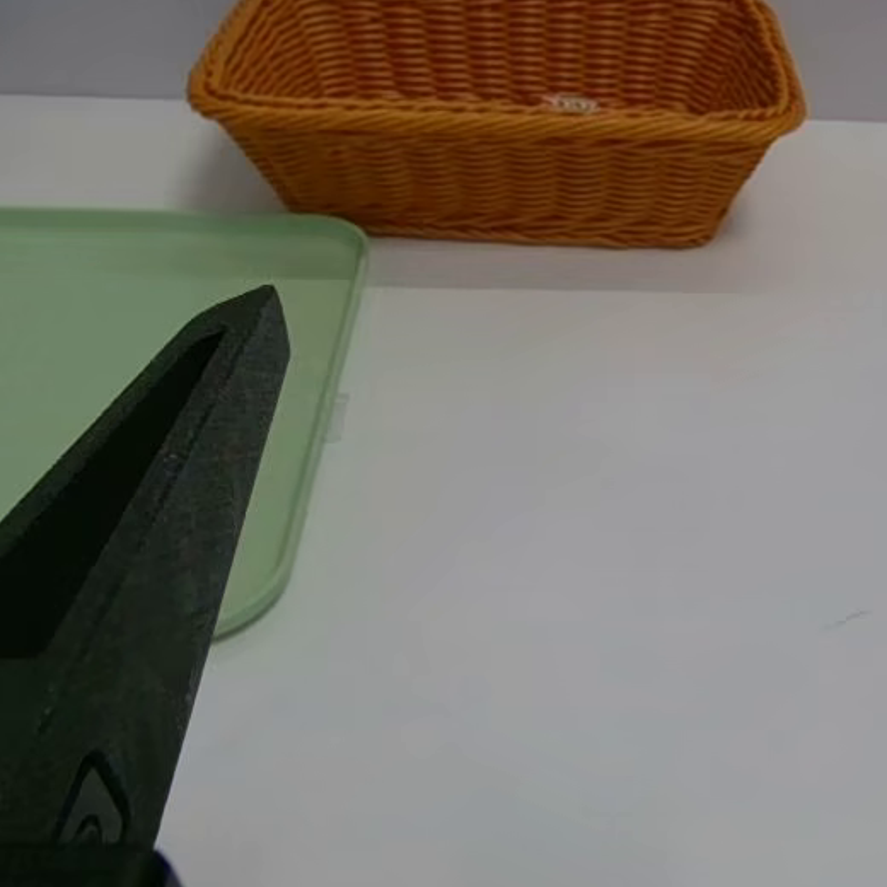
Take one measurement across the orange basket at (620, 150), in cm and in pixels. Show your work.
Real size: about 27.9 cm
Edges: (188, 93), (800, 121)
Apparent size = sqrt((800 - 188)^2 + (121 - 93)^2) = 613 px
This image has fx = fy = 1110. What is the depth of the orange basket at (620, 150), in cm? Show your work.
Depth = focal length * real size / apparent size = 1110 * 27.9 / 613 = 50.5 cm
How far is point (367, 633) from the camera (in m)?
0.371
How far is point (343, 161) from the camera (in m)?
0.527
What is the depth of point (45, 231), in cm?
55.3
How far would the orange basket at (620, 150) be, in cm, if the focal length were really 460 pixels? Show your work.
Depth = focal length * real size / apparent size = 460 * 27.9 / 613 = 20.9 cm
